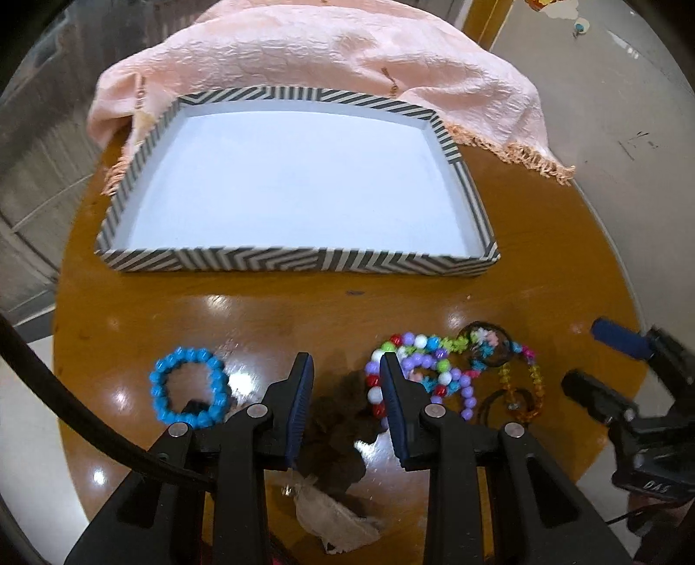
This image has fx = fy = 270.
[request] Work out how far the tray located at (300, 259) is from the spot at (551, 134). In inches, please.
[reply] 26.2 inches
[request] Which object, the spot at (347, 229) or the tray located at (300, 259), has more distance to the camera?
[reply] the spot at (347, 229)
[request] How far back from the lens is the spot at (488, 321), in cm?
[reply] 21.3 centimeters
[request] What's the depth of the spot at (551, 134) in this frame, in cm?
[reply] 40.9 centimeters
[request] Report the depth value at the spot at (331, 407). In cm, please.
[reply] 14.7 centimeters
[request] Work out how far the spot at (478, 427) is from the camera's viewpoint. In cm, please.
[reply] 7.2 centimeters
